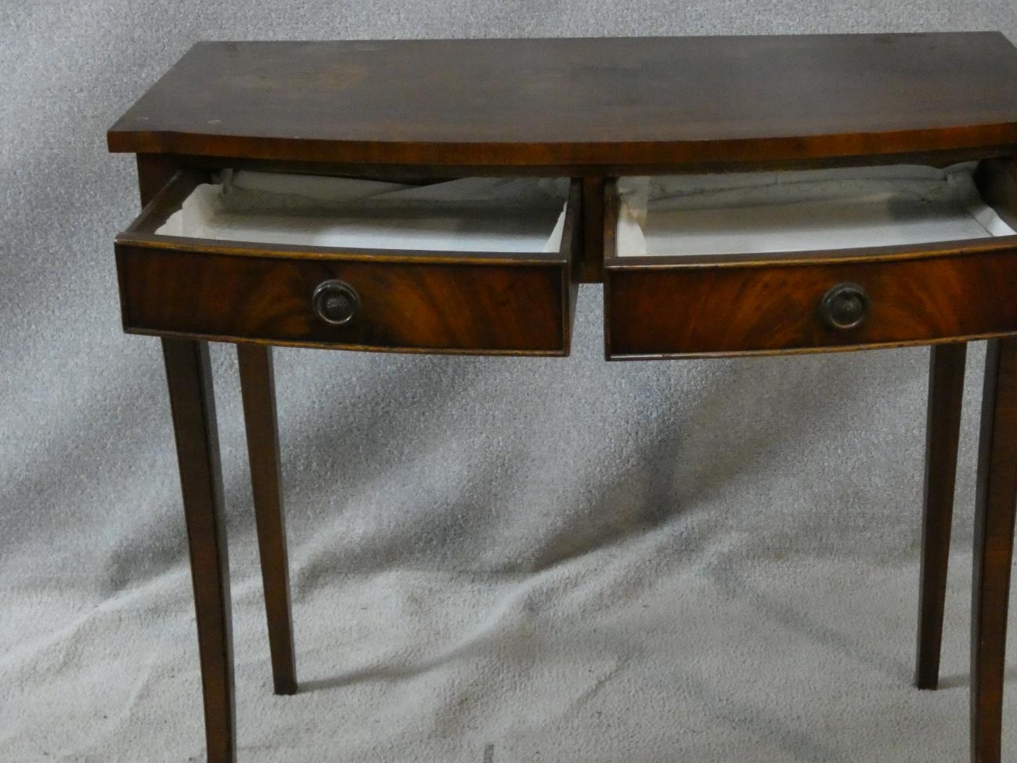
Query: Next, the distance between the drawer front at pixel <840, 289> and the console table at pixel <615, 209>. Roughly is fine. Tell me briefly.
Result: 0.2 m
Query: Next, the distance between the open drawer at pixel <355, 262> and the spot at <737, 639>. Roughly is fine. Tell me briefly.
Result: 0.9 m
Query: Next, the distance between the table top at pixel <594, 103> and the tapered table leg at pixel <206, 573>. Roughly is fine. Tell me briefly.
Result: 0.6 m
Query: Next, the distance between the spot at <404, 89> and the spot at <350, 682>. Roughly is fine. Tell me briefly.
Result: 0.8 m
Query: Depth estimate for the tapered table leg at pixel <206, 573>, please. Roughly is fine. Tell me briefly.
Result: Close to 2.4 m.
Query: Estimate depth: the open drawer at pixel <355, 262>. Roughly is fine. Tell me briefly.
Result: Approximately 2.2 m.
Query: Under 3 m from the camera, the drawer front at pixel <840, 289>?
Result: Yep.
Query: Guess how far the table top at pixel <594, 103> is from the lens. Roughly is fine. Tell me briefly.
Result: Approximately 2.4 m.
